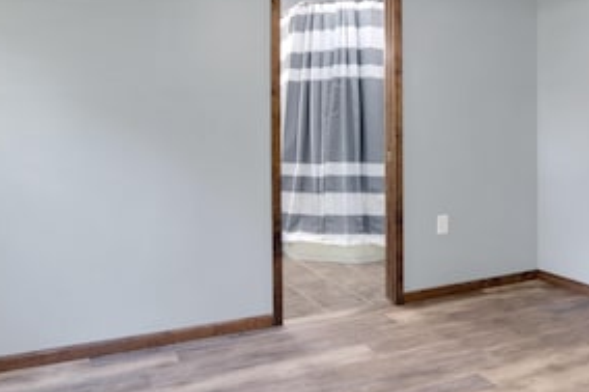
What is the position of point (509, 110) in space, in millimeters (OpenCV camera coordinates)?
(1396, -551, 3779)

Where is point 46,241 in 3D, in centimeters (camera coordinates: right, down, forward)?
(-116, 20, 313)

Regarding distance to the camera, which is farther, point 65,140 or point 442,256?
point 442,256

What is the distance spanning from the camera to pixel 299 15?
16.6 ft

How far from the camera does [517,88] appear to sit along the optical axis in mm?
3776

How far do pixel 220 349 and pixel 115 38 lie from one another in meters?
1.62

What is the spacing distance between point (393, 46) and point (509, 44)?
82cm

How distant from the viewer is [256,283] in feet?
11.2

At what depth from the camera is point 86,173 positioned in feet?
10.3

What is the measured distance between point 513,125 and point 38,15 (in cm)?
277

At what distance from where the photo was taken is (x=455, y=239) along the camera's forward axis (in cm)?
378

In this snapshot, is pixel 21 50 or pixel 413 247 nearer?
pixel 21 50

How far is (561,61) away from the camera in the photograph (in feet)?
11.8

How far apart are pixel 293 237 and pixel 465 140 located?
1924mm

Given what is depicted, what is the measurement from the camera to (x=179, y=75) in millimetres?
3173

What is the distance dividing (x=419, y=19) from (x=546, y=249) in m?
1.71

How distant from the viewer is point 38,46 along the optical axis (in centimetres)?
301

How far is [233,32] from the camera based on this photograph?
127 inches

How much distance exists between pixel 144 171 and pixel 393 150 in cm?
140

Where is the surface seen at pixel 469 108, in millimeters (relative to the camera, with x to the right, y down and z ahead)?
(1111, -551, 3706)
